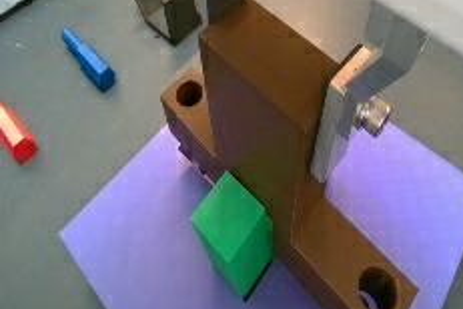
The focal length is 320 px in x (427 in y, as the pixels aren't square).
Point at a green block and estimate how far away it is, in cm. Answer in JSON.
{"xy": [233, 227], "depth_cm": 16.8}
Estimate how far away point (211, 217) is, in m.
0.170
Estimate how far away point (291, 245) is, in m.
0.184
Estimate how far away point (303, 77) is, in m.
0.135
